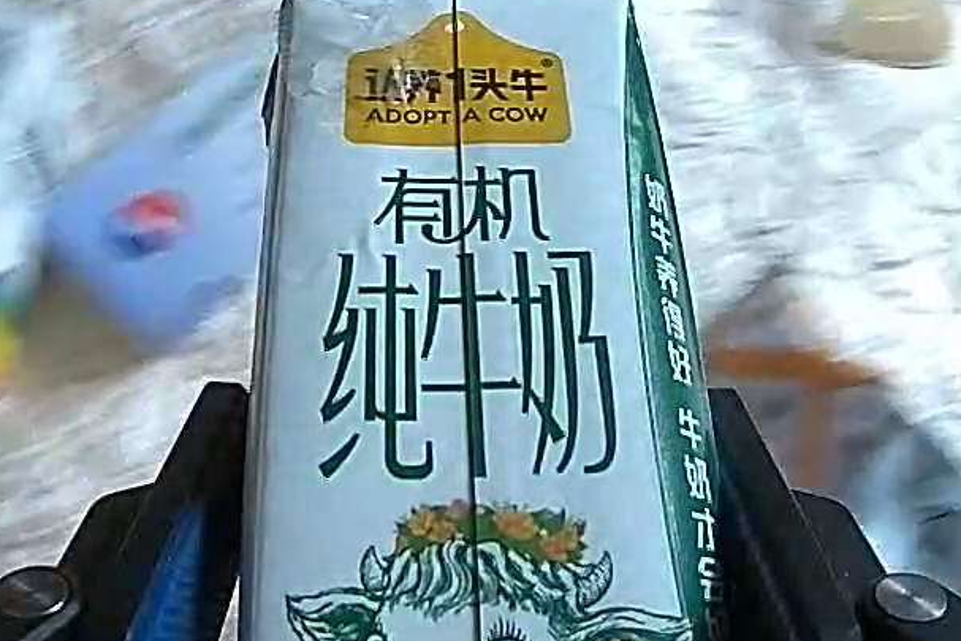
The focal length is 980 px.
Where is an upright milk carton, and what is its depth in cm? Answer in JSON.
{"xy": [485, 413], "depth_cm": 9.4}
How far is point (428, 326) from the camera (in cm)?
9.9
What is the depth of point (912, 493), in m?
0.215
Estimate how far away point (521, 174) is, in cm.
10.8
